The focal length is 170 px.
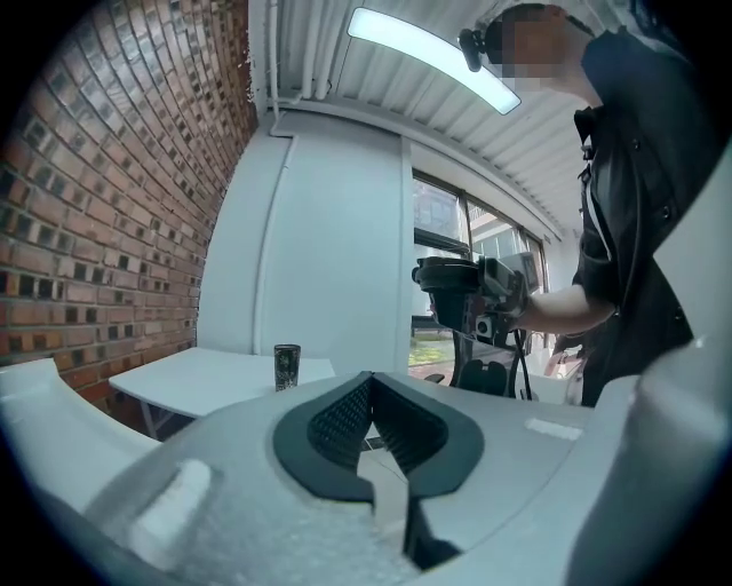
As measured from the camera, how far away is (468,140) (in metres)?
1.370

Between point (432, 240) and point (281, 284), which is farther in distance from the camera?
point (432, 240)

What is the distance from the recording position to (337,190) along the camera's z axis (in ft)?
3.573

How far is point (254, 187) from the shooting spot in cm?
92.3

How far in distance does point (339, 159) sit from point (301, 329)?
1.227m

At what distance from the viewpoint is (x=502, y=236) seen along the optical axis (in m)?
2.136

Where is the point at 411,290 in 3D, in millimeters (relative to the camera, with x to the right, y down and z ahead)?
(291, 2, 1168)

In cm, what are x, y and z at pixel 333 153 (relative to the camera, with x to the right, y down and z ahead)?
(-26.7, -103.1, 110.5)

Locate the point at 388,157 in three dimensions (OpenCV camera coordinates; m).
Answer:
(0.165, -1.117, 1.250)

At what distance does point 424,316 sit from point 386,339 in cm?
60.9

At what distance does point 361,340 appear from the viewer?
3.440ft

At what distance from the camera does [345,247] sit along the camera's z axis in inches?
42.16

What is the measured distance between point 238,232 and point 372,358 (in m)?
1.143

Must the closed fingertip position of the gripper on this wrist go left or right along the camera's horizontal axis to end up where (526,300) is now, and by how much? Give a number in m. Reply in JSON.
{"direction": "right", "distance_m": 0.214}

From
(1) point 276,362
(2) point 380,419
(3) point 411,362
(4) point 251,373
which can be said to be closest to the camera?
(2) point 380,419

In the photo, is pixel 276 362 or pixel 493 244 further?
pixel 493 244

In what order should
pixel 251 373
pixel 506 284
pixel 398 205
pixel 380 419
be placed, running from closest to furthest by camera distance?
1. pixel 380 419
2. pixel 506 284
3. pixel 251 373
4. pixel 398 205

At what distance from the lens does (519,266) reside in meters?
0.201

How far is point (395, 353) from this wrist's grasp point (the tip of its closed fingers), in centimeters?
107.5

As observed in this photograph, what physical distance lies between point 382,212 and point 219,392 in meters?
1.297

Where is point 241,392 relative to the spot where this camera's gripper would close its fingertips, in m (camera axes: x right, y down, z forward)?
(-0.405, 0.268, 0.316)

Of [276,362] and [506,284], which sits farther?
[276,362]

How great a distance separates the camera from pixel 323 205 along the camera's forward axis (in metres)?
1.050

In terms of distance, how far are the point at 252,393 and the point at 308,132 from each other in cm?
170.9

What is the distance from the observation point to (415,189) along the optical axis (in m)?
1.666

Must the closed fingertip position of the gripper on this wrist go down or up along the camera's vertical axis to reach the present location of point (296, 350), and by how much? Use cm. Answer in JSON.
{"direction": "down", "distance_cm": 12.5}

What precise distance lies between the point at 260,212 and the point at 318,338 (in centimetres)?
86.0
